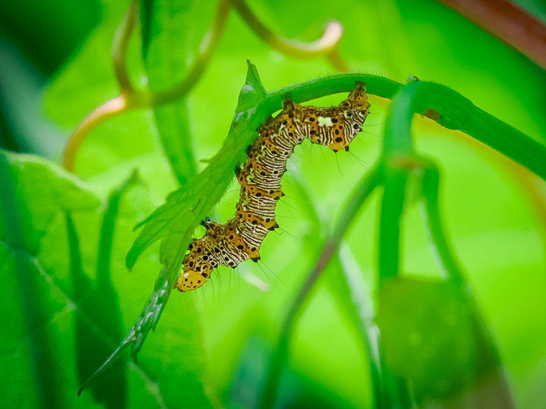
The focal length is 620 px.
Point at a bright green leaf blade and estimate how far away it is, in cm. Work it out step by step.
Position in the image: (183, 227)
Opposite edges: (80, 390), (252, 110)
Span in pixels = sqrt((252 - 80)**2 + (390 - 110)**2) = 329 px
True span ~ 3.2 cm
Distance from the camera = focal length * true span / span in pixels = 620 * 3.2 / 329 = 6.0 cm
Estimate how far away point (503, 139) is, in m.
0.06
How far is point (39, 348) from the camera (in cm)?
7.2
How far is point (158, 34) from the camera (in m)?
0.08
